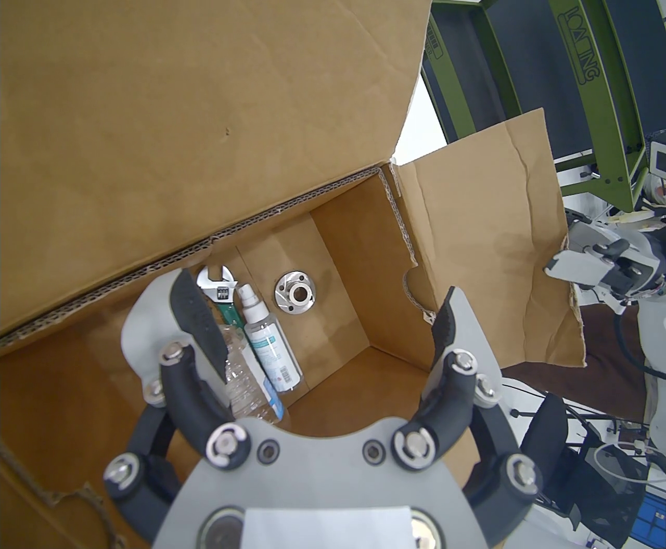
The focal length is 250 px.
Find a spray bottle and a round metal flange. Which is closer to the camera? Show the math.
Spray bottle: at (266, 338), depth ≈ 28.2 cm
Round metal flange: at (294, 293), depth ≈ 31.7 cm
Compare the depths: 28.2 < 31.7
Answer: spray bottle
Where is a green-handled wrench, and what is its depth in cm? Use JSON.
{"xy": [216, 290], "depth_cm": 27.4}
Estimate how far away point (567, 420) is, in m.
1.350
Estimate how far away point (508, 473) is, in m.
0.061
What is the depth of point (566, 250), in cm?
19.7
